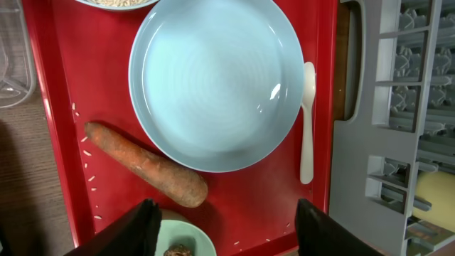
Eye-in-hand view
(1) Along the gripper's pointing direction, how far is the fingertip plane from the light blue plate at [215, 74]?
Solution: 168 mm
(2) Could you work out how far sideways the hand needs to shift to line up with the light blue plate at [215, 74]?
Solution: left: 12 mm
